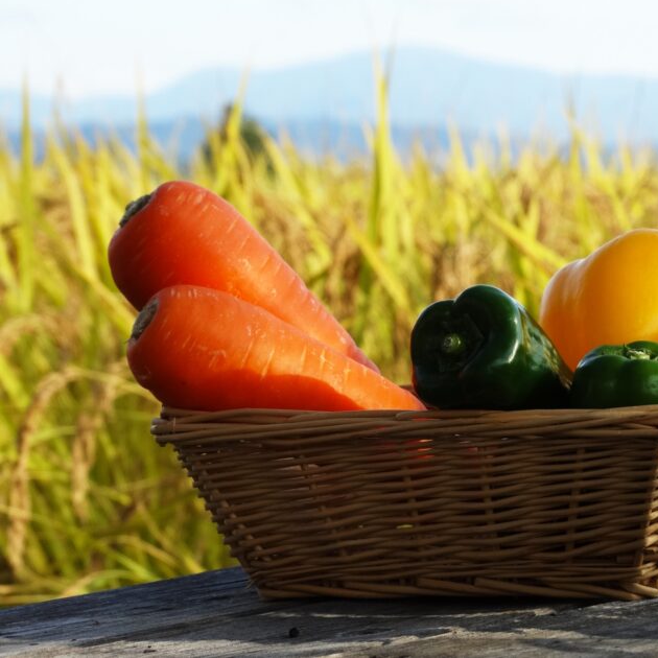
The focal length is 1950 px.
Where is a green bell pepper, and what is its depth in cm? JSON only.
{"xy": [486, 354], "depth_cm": 72.7}
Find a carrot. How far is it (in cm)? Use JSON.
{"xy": [245, 358], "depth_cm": 77.5}
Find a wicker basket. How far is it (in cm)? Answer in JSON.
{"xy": [482, 488], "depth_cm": 71.8}
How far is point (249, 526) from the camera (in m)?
0.759
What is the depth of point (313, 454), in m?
0.729
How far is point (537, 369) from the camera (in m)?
0.746
